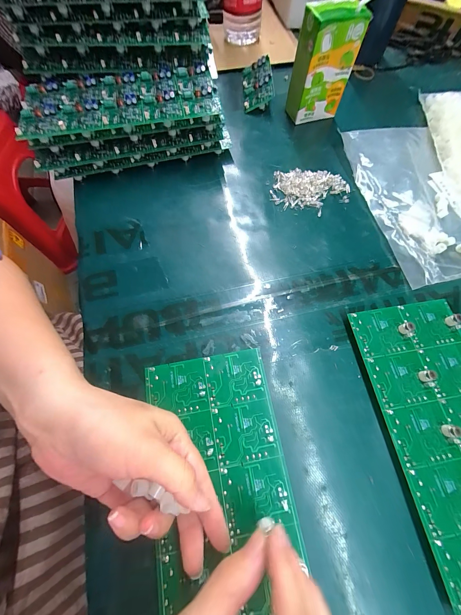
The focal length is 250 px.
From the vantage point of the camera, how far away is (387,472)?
0.703ft

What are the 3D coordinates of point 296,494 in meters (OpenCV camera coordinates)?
(0.054, 0.154, 0.208)

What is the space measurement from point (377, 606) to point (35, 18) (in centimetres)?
63.3

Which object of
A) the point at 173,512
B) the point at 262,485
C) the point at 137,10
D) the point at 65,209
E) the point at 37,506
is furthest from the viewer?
the point at 65,209

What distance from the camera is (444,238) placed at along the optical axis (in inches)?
11.40

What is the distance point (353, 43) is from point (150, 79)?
0.818 ft

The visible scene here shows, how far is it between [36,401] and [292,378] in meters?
0.196

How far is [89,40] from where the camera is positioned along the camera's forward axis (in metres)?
0.304

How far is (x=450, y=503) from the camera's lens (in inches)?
7.78

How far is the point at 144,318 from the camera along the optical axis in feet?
0.848

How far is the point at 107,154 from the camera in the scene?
30.5 cm

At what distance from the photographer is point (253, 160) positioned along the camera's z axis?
1.134 feet

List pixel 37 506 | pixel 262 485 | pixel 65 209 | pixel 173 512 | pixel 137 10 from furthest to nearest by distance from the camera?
pixel 65 209 → pixel 137 10 → pixel 37 506 → pixel 262 485 → pixel 173 512

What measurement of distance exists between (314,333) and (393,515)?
15.8 centimetres

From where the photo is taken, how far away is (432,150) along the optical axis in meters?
0.352

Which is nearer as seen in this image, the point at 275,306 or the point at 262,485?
the point at 262,485

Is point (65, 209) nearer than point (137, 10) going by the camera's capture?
No

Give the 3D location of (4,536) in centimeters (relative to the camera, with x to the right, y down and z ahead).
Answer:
(-19.2, 19.4, 21.5)

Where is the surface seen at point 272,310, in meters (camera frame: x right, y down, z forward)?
(0.044, 0.003, 0.263)

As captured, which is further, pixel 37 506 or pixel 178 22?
pixel 178 22

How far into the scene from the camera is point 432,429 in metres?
0.217

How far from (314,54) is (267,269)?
0.264 meters

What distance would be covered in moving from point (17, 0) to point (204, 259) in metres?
0.331
